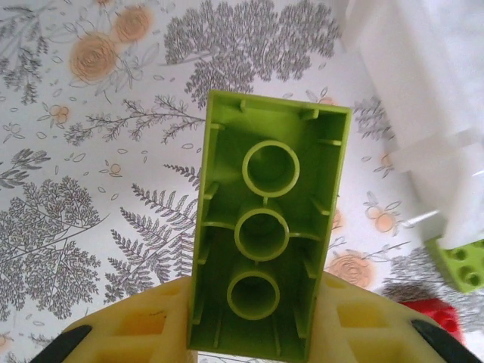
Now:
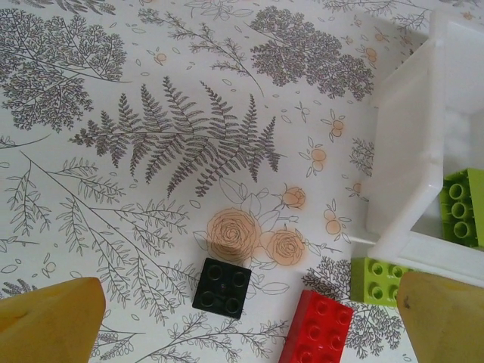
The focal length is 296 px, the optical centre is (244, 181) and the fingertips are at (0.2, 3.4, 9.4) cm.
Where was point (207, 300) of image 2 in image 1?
out of view
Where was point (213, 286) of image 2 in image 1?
out of view
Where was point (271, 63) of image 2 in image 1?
[214, 88]
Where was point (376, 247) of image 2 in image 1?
[447, 238]
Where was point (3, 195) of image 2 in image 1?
out of view
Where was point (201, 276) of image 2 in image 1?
out of view
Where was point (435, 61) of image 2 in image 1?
out of view
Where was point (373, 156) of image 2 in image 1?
[385, 110]
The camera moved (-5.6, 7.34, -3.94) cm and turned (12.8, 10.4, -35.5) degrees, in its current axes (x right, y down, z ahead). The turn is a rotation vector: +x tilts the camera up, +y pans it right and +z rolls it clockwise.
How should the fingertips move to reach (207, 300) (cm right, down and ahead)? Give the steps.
Same point in image 1: out of view, so can't triangulate
Depth by eye ~ 18.2 cm
Right of the camera = (x - centre x) * depth / focal length = (207 - 244) * 18.2 / 296 = -2.3 cm
Down from the camera = (y - centre y) * depth / focal length = (300 - 181) * 18.2 / 296 = 7.3 cm
Offset = (right, down, depth) - fingertips = (-2.3, 7.3, 18.2) - (0.2, 3.4, 9.4) = (-2.5, 3.9, 8.8) cm
Between the fingers? no
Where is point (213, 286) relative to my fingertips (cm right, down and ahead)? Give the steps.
Same point in image 1: out of view, so can't triangulate
Depth by eye ~ 18.6 cm
Right of the camera = (x - centre x) * depth / focal length = (213 - 244) * 18.6 / 296 = -1.9 cm
Down from the camera = (y - centre y) * depth / focal length = (286 - 181) * 18.6 / 296 = 6.6 cm
Offset = (right, down, depth) - fingertips = (-1.9, 6.6, 18.6) - (0.2, 3.4, 9.4) = (-2.1, 3.2, 9.2) cm
Between the fingers? no
